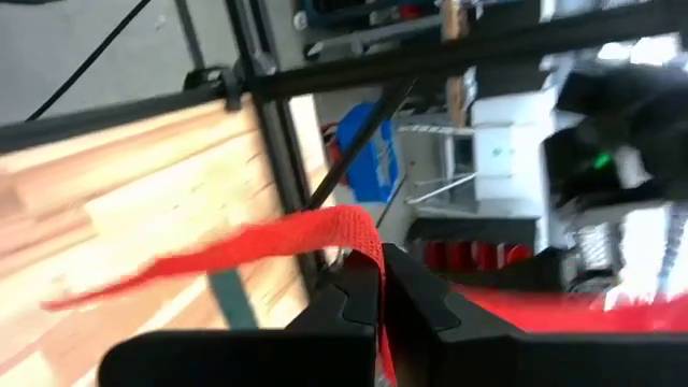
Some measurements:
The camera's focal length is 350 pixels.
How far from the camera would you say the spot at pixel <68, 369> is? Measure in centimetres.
It's roughly 27.7 centimetres from the lens.
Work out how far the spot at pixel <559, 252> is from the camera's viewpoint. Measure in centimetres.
Looks like 45.5 centimetres.
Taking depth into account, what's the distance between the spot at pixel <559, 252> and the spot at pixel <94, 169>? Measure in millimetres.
It's about 535 millimetres.
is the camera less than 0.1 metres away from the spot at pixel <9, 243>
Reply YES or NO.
NO
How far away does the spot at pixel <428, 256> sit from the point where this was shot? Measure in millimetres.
The camera is 4489 millimetres from the spot at pixel <428, 256>.
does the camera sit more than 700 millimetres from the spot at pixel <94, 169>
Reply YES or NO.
NO
